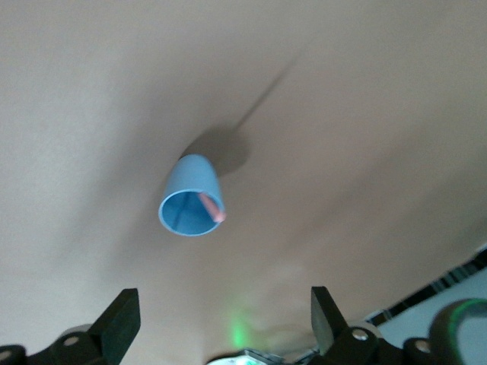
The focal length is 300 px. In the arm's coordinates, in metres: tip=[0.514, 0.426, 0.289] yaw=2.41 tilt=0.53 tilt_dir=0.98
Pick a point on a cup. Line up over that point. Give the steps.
Cup: pixel (191, 202)
Going straight down, the gripper lands at: (216, 102)
Gap right in the image ≈ -0.046 m
Gap up in the image ≈ -0.136 m
Image right, in the arm's axes = (cos(yaw), sin(yaw)) = (cos(2.41), sin(2.41)) = (-0.744, 0.668)
Image up, in the arm's axes = (-sin(yaw), cos(yaw)) = (-0.668, -0.744)
Move = gap right × image right + gap up × image up = -0.046 × (-0.744, 0.668) + (-0.136) × (-0.668, -0.744) = (0.125, 0.070) m
Target = tip + move = (0.514, 0.426) + (0.125, 0.070) = (0.639, 0.496) m
Length of the move = √(0.125² + 0.070²) = 0.143 m
Lined up to begin with (within 0.02 m)? 0.143 ≥ 0.02, so no
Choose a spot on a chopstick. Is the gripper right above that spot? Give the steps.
Chopstick: pixel (214, 209)
Going straight down, the gripper lands at: (216, 102)
Gap right in the image ≈ -0.012 m
Gap up in the image ≈ -0.110 m
Image right, in the arm's axes = (cos(yaw), sin(yaw)) = (cos(2.41), sin(2.41)) = (-0.744, 0.668)
Image up, in the arm's axes = (-sin(yaw), cos(yaw)) = (-0.668, -0.744)
Move = gap right × image right + gap up × image up = -0.012 × (-0.744, 0.668) + (-0.110) × (-0.668, -0.744) = (0.082, 0.074) m
Target = tip + move = (0.514, 0.426) + (0.082, 0.074) = (0.596, 0.500) m
Length of the move = √(0.082² + 0.074²) = 0.110 m
Lined up (within 0.02 m)? 0.110 ≥ 0.02, so no
